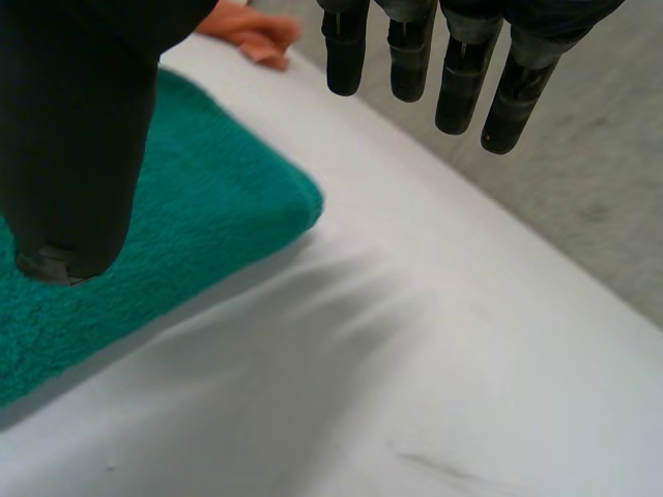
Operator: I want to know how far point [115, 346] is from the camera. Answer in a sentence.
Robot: Relative to the camera, point [115, 346] sits at a depth of 0.161 metres.
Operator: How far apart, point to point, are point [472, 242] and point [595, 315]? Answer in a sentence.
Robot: The actual distance between point [472, 242] and point [595, 315] is close to 0.167 metres.
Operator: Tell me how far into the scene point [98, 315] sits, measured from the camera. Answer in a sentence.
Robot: Point [98, 315] has a depth from the camera of 0.163 metres.
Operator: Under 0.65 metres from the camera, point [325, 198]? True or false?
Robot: True.
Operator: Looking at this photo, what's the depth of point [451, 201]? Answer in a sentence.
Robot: The range from the camera to point [451, 201] is 0.519 metres.
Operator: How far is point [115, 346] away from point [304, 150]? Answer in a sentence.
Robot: The 3D distance between point [115, 346] and point [304, 150] comes to 0.287 metres.
